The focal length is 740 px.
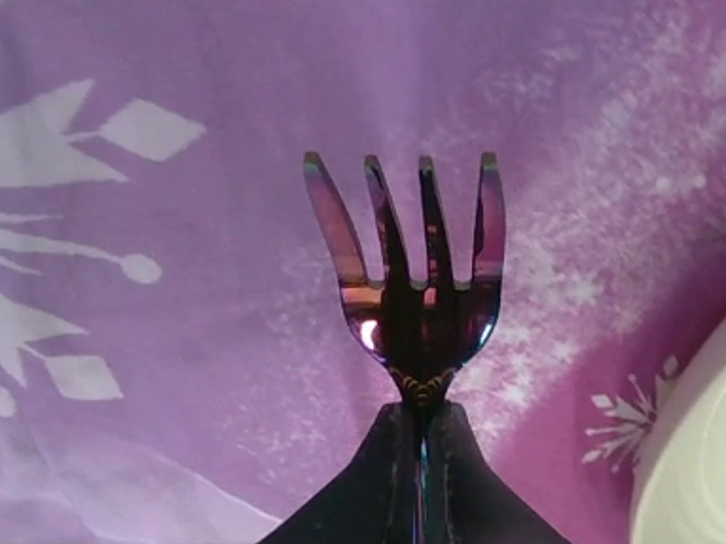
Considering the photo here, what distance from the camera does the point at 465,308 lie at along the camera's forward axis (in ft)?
0.410

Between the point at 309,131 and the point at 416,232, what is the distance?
0.030 metres

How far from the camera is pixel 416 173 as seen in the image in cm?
15.0

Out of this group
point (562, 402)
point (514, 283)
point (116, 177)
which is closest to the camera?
point (116, 177)

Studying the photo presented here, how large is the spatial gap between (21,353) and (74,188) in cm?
4.3

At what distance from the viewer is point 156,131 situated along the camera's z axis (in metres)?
0.142

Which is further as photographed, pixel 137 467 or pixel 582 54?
pixel 137 467

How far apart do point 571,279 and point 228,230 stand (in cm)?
7.7

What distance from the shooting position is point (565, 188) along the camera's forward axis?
155 millimetres

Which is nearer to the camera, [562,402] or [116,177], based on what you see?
[116,177]

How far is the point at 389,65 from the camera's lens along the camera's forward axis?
0.139 metres

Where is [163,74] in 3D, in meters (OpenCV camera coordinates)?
(-0.035, -0.035, 0.137)

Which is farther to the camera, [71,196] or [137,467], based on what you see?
[137,467]

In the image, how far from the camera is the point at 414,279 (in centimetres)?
12.7

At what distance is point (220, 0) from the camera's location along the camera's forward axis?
13.1cm

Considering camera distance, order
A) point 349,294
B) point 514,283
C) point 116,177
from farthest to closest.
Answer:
point 514,283 > point 116,177 > point 349,294

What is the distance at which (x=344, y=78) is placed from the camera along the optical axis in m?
0.139

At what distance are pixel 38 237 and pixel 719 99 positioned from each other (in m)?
0.139

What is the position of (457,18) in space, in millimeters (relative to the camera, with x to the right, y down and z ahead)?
(17, -45, 135)

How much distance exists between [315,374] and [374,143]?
0.059 meters

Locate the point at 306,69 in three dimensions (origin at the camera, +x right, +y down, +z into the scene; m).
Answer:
(-0.010, -0.037, 0.138)

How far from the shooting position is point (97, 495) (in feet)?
0.625
